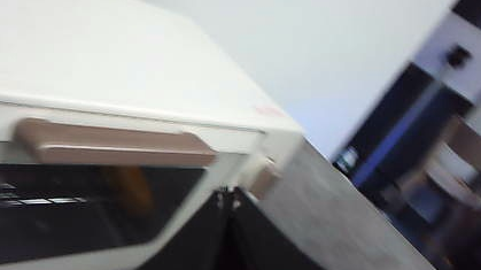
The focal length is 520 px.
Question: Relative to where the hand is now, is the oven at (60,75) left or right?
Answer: Left, that's it.

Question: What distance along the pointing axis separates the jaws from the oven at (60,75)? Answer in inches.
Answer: Still 6.9 inches.

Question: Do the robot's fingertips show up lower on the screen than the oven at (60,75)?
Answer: Yes.

